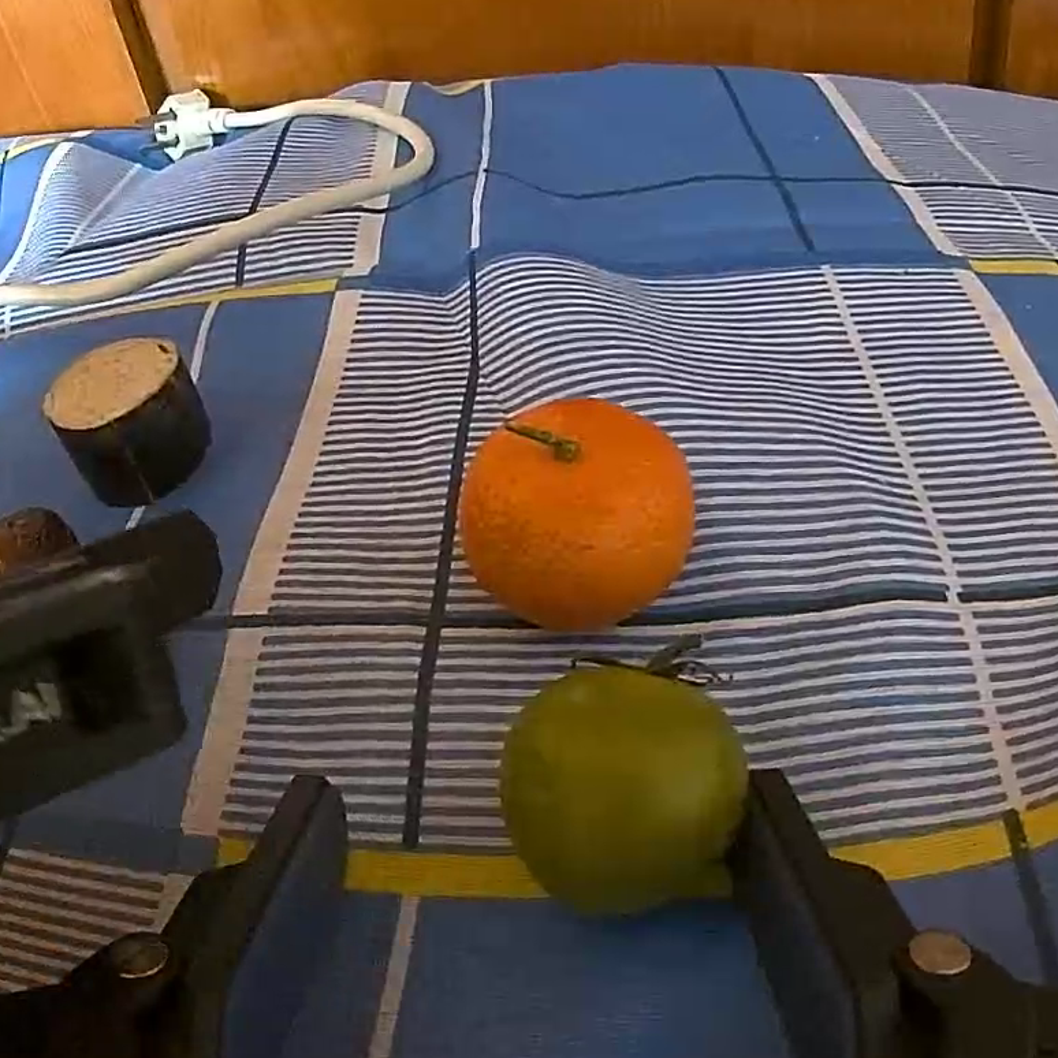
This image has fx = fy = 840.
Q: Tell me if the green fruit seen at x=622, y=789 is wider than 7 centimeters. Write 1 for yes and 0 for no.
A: 0
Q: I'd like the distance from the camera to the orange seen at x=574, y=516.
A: The z-distance from the camera to the orange seen at x=574, y=516 is 12.7 centimeters.
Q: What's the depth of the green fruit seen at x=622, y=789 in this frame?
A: Along the camera's viewing axis, the green fruit seen at x=622, y=789 is 10.0 centimeters out.
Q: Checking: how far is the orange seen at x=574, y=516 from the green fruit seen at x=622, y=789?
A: From the orange seen at x=574, y=516 to the green fruit seen at x=622, y=789 it is 4.4 centimeters.
